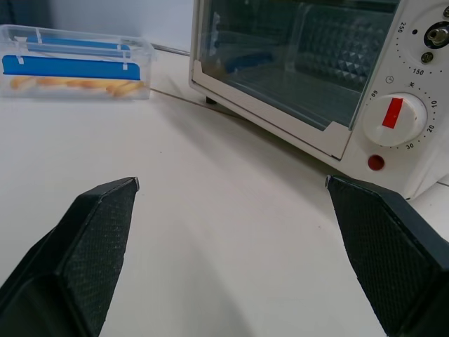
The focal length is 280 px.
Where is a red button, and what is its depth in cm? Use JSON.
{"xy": [377, 161], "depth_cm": 22.0}
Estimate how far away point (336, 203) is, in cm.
9.6
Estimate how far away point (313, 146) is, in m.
0.273
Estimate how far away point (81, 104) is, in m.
0.375
